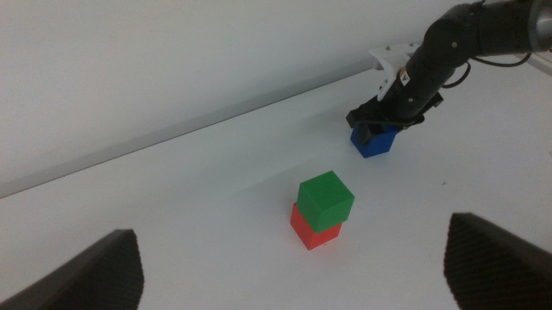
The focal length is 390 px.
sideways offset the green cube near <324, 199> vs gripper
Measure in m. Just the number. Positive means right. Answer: 0.055
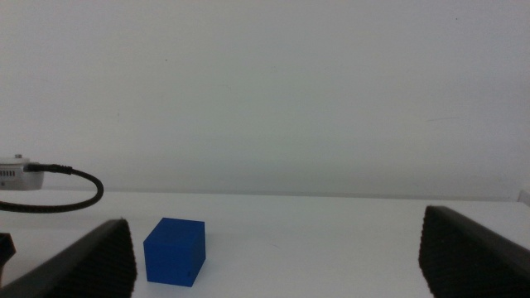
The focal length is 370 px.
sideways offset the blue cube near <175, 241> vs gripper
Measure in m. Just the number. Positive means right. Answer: -0.102
